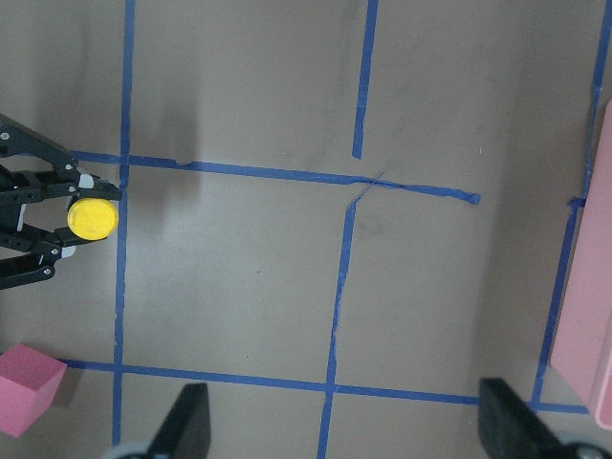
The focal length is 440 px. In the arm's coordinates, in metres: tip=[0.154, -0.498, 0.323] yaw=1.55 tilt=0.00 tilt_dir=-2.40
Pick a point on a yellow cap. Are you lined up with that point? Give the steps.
Yellow cap: pixel (92, 217)
Spot straight below the gripper: (322, 254)
Offset right in the image ≈ -0.191 m
Offset up in the image ≈ 0.052 m
Image right, in the arm's axes = (cos(yaw), sin(yaw)) = (cos(1.55), sin(1.55)) = (0.021, 1.000)
Image up, in the arm's axes = (-sin(yaw), cos(yaw)) = (-1.000, 0.021)
Move = offset right * image right + offset up * image up = -0.191 * (0.021, 1.000) + 0.052 * (-1.000, 0.021) = (-0.056, -0.190) m
New position = tip + move = (0.154, -0.498) + (-0.056, -0.190) = (0.098, -0.688) m
Length of the move = sqrt((-0.056)^2 + (-0.190)^2) = 0.198 m
Lined up (within 0.02 m)? 0.198 >= 0.02, so no
